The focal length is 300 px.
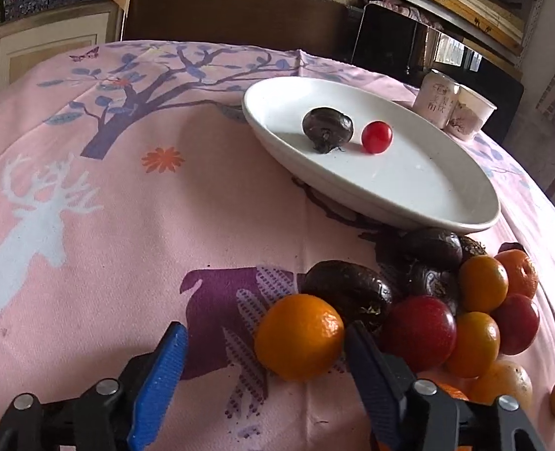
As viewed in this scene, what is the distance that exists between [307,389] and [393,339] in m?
0.045

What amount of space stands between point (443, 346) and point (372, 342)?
0.049 meters

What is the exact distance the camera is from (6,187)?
155 mm

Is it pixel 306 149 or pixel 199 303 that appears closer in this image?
pixel 199 303

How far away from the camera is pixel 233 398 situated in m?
0.111

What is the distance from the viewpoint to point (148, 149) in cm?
22.1

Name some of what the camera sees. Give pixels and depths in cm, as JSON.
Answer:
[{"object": "cherry tomato", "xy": [376, 135], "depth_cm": 26.5}, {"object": "dark fruit", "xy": [327, 124], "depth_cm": 22.9}, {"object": "tablecloth", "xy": [81, 243], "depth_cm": 14.7}, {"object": "white plate", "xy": [433, 184], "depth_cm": 27.0}, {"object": "large orange", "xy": [300, 335], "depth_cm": 10.8}]

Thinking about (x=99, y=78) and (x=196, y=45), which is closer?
(x=99, y=78)

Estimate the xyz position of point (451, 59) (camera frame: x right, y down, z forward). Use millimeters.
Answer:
(1438, -1397, 1934)

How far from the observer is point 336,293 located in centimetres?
12.5

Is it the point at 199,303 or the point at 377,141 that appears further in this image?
the point at 377,141

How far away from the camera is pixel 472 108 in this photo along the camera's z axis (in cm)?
39.3

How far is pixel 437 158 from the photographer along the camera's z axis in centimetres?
31.6

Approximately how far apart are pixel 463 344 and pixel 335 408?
7.4cm

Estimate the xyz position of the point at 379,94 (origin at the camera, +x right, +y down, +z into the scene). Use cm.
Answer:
(17.9, -23.1, 47.9)

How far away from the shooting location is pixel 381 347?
132 millimetres

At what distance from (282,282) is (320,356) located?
2.27 inches

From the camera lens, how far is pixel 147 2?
82.1cm
